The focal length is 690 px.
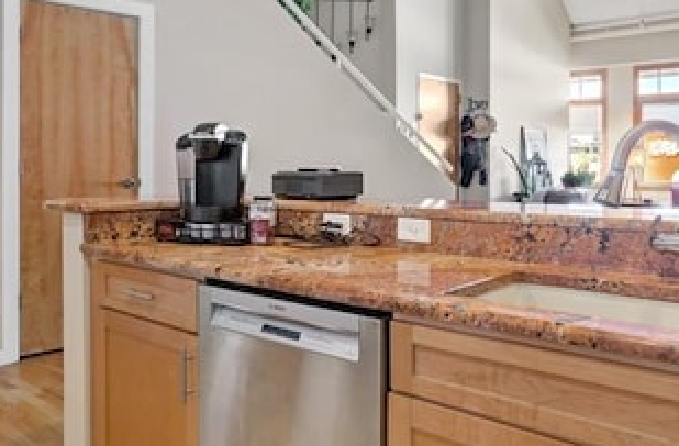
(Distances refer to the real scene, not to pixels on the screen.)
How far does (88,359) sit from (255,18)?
3208 millimetres

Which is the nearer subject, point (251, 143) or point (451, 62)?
point (251, 143)

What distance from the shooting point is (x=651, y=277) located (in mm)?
1757

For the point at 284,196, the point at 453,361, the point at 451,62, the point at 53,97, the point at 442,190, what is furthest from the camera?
the point at 451,62

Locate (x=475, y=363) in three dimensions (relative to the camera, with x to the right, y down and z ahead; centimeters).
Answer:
(26, 27, 140)

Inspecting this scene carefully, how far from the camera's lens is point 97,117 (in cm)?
404

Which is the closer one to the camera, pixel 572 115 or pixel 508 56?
pixel 508 56

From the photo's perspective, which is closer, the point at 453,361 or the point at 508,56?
the point at 453,361

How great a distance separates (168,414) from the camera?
1.98 meters

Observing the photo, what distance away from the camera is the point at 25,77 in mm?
3659

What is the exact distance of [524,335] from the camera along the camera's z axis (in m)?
1.32

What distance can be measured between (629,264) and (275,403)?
932 mm

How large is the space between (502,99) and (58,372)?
5.94 metres

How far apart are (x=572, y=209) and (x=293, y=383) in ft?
3.25

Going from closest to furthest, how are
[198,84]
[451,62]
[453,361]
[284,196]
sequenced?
[453,361] < [284,196] < [198,84] < [451,62]

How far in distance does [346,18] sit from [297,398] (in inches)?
228

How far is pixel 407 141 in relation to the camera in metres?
5.71

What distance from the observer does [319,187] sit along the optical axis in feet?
8.28

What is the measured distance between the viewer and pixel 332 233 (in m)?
2.39

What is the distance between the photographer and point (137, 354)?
206 centimetres

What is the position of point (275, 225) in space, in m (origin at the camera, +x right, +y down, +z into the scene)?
(-0.24, 0.00, 2.55)

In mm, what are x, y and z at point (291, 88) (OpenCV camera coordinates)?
(-367, -991, 5012)

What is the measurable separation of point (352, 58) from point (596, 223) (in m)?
5.34
